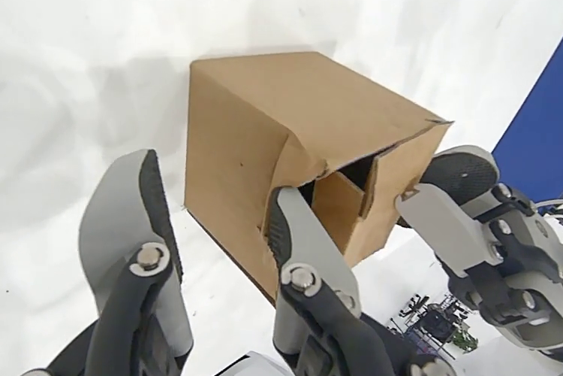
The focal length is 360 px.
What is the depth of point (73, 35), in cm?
11.4
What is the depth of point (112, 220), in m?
0.096
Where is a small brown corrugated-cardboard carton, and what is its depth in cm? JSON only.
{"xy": [269, 122], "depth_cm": 13.0}
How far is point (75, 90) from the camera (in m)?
0.125
